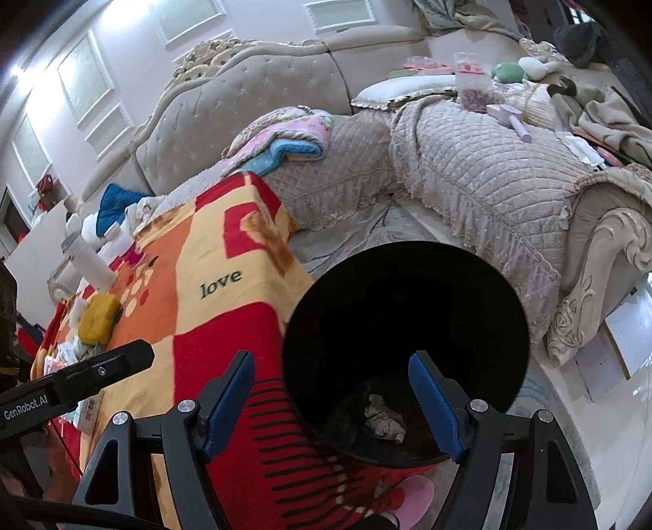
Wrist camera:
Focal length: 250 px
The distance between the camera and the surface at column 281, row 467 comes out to 12.7 cm.
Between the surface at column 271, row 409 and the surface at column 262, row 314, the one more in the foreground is the surface at column 271, row 409.
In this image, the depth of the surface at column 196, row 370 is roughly 19.0 cm.
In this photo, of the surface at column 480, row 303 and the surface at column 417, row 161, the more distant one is the surface at column 417, row 161.
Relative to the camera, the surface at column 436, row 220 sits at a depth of 91.8 cm.
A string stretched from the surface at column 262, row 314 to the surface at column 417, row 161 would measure 90.3 cm.
